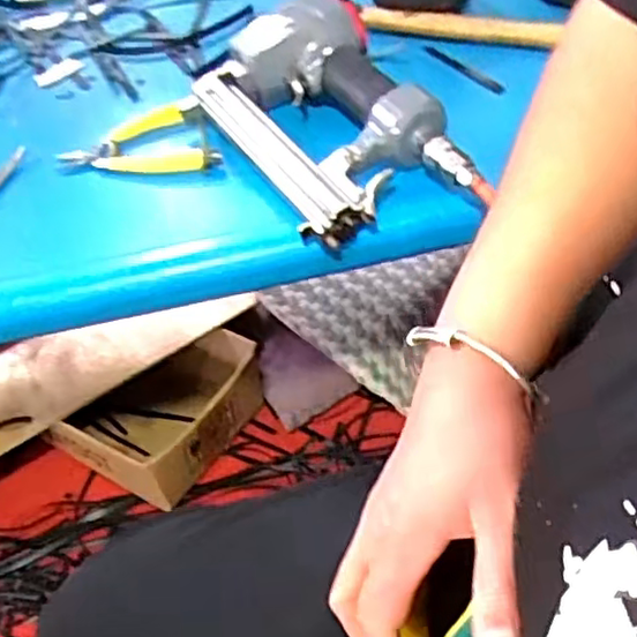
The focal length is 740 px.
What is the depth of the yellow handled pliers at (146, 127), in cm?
62.7
